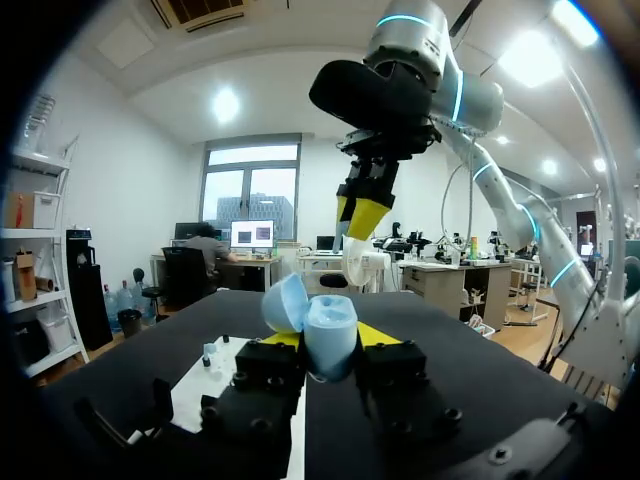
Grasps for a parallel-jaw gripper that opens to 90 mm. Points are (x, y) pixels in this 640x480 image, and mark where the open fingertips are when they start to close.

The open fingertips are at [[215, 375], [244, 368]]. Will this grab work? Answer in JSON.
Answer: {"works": false, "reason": "misses"}

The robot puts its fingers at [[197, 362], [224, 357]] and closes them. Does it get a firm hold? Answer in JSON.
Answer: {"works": true}

